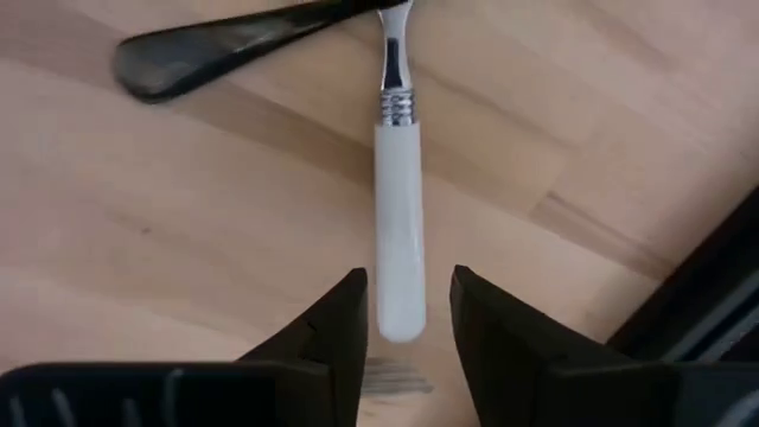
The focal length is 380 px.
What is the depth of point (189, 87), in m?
0.110
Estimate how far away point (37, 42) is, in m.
0.104
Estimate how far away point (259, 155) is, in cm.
12.0
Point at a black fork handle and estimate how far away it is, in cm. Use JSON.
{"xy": [238, 48], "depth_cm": 10.5}
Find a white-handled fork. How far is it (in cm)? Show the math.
Location: (400, 225)
Edge pixels: (373, 171), (421, 171)
Span in the image = 421 - 373 = 48 px
True span: about 1.5 cm
Depth = focal length * true span / span in the image = 380 * 1.5 / 48 = 11.9 cm
